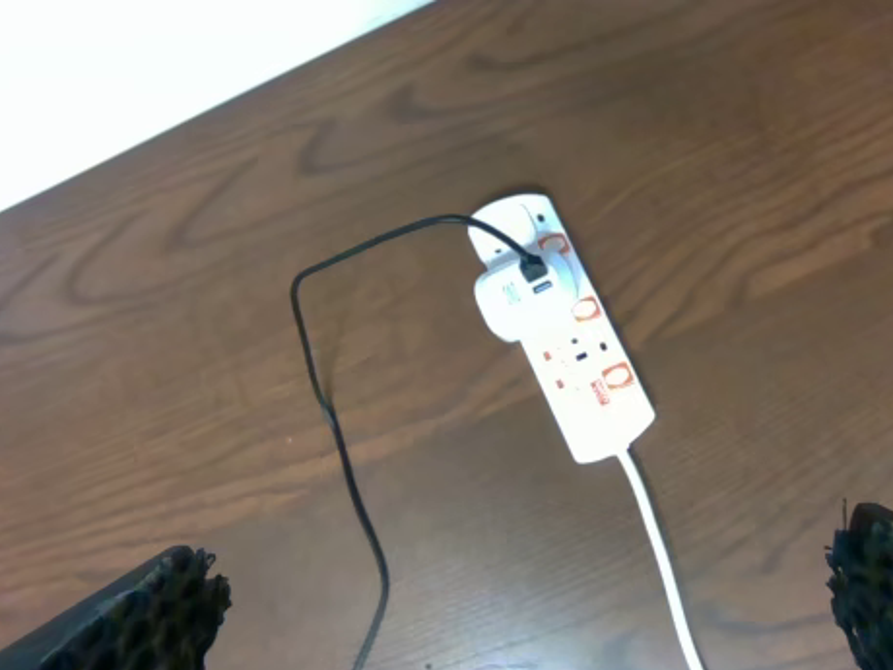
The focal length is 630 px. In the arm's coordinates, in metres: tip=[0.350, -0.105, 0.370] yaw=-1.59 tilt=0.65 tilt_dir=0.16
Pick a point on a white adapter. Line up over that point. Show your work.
White adapter: at (517, 300)
Spot straight below the gripper: (572, 502)
Error right in the picture ≈ -0.035 m
Error up in the picture ≈ 0.139 m
Picture right, in the arm's axes = (cos(yaw), sin(yaw)) = (cos(-1.59), sin(-1.59)) = (-0.019, -1.000)
Picture up, in the arm's axes = (-sin(yaw), cos(yaw)) = (1.000, -0.019)
Move = error right * picture right + error up * picture up = -0.035 * (-0.019, -1.000) + 0.139 * (1.000, -0.019) = (0.140, 0.032) m
New position = tip + move = (0.350, -0.105) + (0.140, 0.032) = (0.490, -0.073) m
Distance to move = sqrt(0.140^2 + 0.032^2) = 0.144 m
Already lined up (within 0.02 m)? 0.144 >= 0.02, so no
